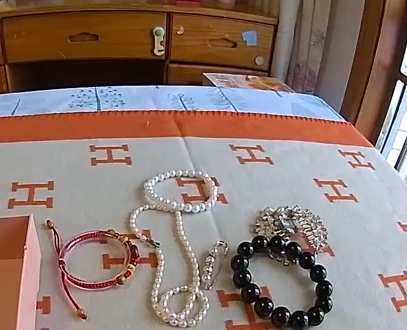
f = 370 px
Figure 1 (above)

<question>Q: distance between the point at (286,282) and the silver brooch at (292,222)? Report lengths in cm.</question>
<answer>7.1</answer>
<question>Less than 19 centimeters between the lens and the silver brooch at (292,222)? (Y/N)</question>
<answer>N</answer>
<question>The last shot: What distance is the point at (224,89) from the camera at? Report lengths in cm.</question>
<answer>64.6</answer>
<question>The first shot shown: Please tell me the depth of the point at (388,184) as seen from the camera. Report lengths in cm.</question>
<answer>47.4</answer>
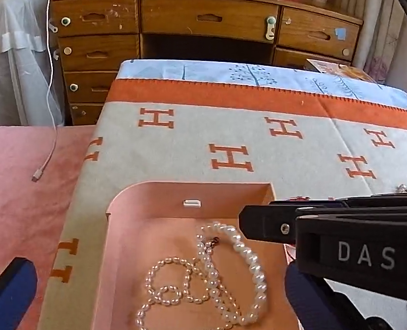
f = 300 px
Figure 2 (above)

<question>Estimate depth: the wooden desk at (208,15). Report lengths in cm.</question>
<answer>95.9</answer>
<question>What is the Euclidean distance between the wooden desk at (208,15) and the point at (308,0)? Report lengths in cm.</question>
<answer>43.1</answer>
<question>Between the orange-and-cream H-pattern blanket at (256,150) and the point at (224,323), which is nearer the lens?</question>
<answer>point at (224,323)</answer>
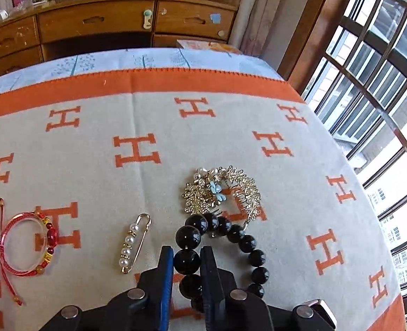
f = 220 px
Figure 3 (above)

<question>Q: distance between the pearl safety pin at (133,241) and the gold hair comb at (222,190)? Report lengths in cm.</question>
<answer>9.9</answer>
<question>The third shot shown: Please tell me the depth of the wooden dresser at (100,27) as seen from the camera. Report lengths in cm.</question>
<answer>68.9</answer>
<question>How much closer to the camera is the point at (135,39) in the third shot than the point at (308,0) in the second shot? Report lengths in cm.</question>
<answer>20.3</answer>
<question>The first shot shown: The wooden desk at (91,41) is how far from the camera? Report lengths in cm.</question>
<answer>101.8</answer>
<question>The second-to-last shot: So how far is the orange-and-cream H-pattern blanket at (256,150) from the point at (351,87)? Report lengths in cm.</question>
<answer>35.0</answer>
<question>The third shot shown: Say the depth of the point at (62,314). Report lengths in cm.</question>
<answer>5.1</answer>
